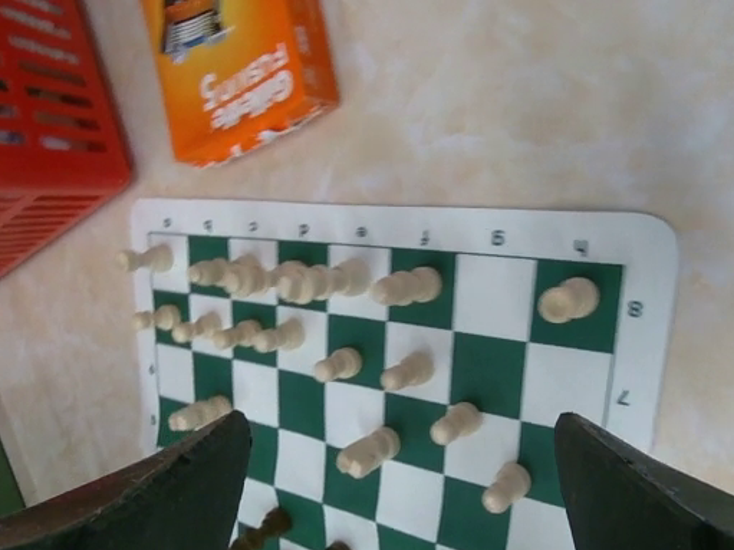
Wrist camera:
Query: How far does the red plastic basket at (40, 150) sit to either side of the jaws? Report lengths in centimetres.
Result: left by 20.1
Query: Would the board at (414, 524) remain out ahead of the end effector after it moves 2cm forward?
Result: Yes.
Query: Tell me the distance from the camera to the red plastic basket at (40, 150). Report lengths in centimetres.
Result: 30.4
